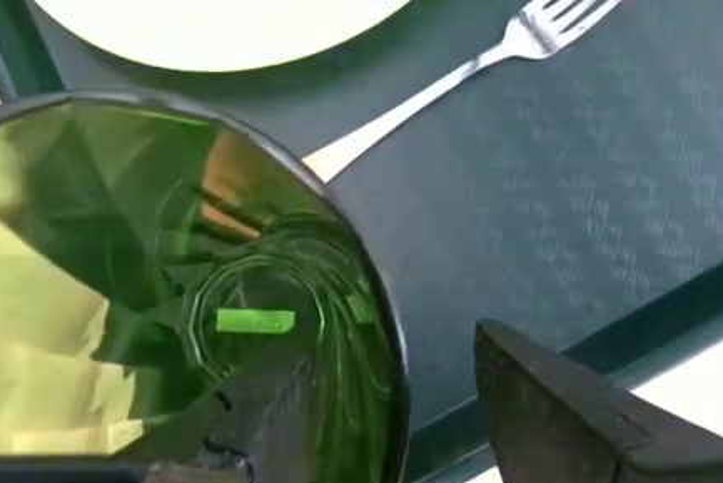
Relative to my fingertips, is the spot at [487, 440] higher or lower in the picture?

lower

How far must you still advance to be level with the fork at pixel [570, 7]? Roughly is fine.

18 cm

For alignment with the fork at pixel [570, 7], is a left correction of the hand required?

no

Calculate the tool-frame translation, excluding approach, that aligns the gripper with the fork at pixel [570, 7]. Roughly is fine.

right: 9 cm, up: 7 cm

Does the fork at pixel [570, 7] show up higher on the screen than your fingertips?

yes

